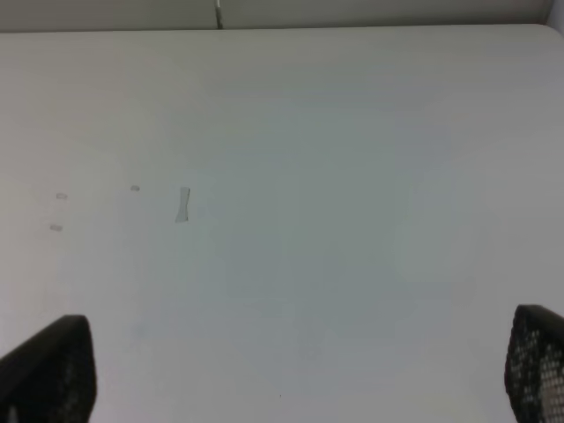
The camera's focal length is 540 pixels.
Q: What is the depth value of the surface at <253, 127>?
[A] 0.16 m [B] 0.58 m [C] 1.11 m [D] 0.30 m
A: B
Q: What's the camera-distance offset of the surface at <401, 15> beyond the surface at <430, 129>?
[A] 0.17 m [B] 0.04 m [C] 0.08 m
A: A
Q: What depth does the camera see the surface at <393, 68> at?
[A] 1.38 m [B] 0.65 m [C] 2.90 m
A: B
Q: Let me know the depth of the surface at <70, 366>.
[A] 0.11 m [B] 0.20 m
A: A
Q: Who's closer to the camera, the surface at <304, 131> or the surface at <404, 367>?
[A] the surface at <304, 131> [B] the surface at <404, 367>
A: B
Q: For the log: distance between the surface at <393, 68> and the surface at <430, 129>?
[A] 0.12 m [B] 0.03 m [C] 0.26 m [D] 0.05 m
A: A
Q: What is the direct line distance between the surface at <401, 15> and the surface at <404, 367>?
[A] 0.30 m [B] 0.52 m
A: B
